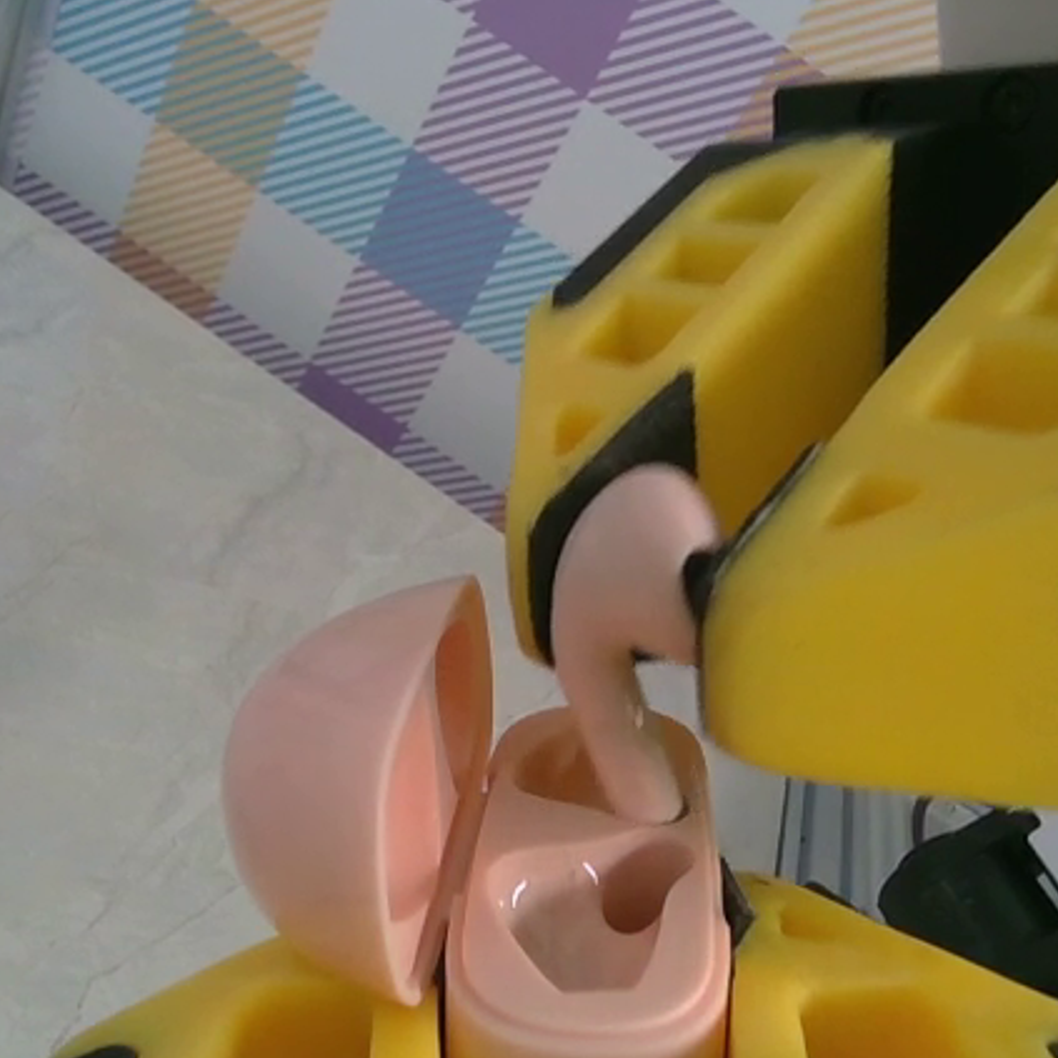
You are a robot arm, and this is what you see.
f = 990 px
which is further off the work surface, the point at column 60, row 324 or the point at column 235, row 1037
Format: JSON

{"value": "point at column 235, row 1037"}

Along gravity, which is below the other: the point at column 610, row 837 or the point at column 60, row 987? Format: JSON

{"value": "point at column 60, row 987"}

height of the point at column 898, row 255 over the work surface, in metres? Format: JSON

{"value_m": 0.319}

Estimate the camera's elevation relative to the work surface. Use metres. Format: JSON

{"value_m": 0.327}

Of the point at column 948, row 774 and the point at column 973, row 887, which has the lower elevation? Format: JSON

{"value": "point at column 973, row 887"}

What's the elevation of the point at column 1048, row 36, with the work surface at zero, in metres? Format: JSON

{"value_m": 0.347}

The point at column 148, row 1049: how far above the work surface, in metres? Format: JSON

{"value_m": 0.261}

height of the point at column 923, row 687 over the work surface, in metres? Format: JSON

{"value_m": 0.301}

